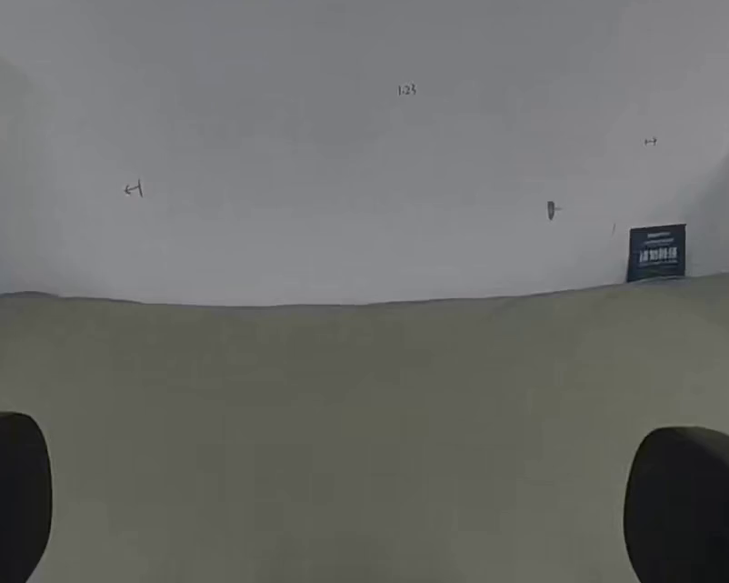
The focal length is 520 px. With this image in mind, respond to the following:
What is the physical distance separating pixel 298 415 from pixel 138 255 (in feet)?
2.187

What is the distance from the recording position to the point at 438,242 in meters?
1.165

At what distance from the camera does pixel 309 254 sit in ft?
3.826

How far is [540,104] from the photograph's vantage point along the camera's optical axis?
3.487 feet

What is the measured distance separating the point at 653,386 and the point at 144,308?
1.030 m

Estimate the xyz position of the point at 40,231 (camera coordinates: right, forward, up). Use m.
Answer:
(-0.820, 1.137, 0.120)

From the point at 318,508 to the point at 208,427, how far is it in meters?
0.225

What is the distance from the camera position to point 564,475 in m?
0.581

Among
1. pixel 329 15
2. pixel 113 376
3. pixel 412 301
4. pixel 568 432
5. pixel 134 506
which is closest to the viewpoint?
pixel 134 506

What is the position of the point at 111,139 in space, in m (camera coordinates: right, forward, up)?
(-0.591, 1.064, 0.334)

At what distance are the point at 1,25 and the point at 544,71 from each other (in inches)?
52.68

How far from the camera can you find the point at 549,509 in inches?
20.87

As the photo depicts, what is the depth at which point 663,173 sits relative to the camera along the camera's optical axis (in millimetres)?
1125

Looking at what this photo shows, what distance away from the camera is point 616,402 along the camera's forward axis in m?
0.706

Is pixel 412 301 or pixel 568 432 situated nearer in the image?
pixel 568 432

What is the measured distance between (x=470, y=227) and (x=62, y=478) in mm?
941

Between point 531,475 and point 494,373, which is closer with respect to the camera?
point 531,475

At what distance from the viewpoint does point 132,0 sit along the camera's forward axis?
95.3 cm

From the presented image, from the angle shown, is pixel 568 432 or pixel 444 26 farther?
pixel 444 26

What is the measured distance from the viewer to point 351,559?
48.6 centimetres

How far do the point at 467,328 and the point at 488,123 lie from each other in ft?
1.488

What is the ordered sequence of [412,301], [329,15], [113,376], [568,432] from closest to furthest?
[568,432]
[113,376]
[329,15]
[412,301]

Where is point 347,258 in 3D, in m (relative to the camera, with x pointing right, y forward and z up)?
(-0.038, 1.172, 0.074)
